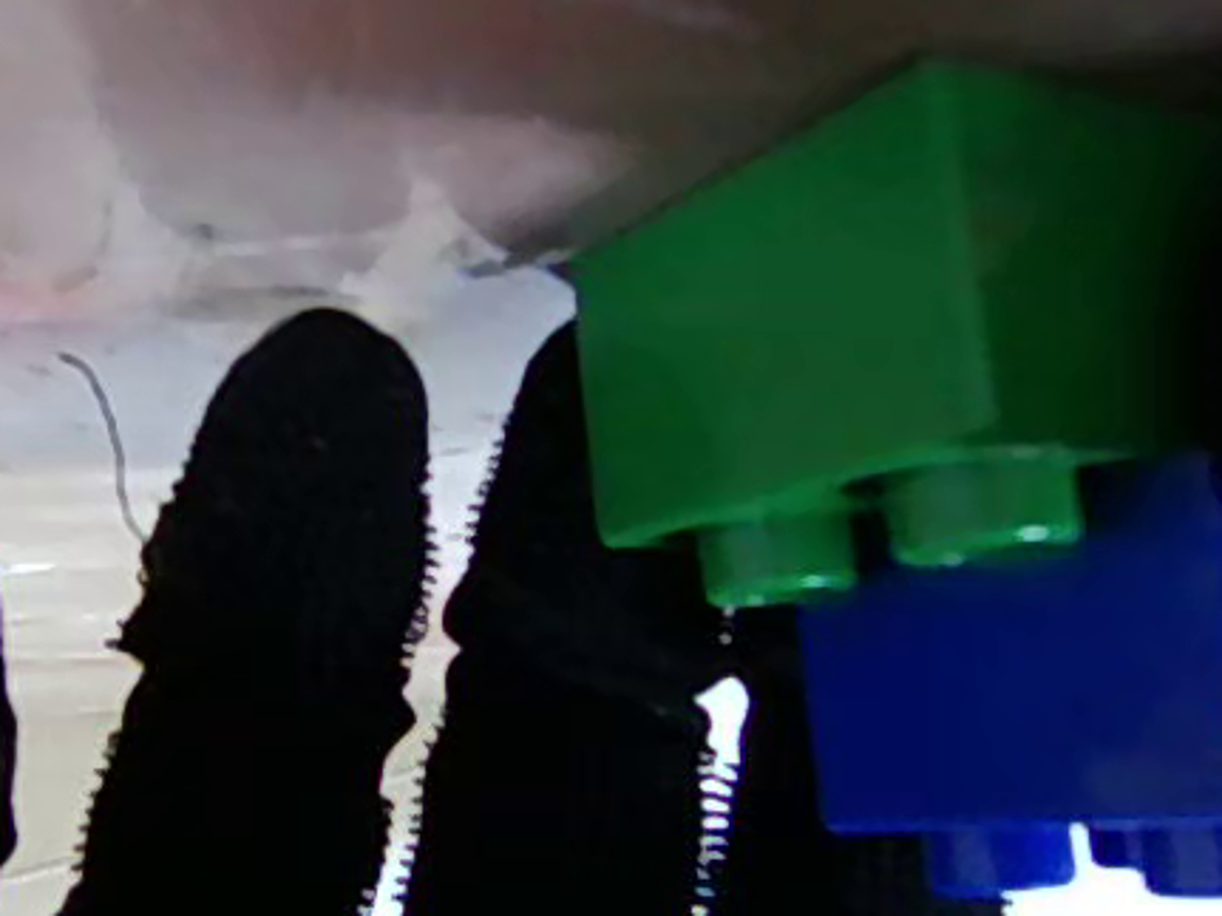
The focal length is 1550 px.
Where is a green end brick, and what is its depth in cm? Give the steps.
Location: (877, 333)
Edges: (584, 388), (1179, 267)
Span in pixels = √((1179 - 584)² + (388 - 267)²) = 607 px
Real span ≈ 3.4 cm
Distance from the camera = focal length · real span / span in pixels = 1550 · 3.4 / 607 = 8.7 cm
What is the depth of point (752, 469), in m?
0.088
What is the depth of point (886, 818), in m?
0.096
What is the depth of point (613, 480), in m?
0.098
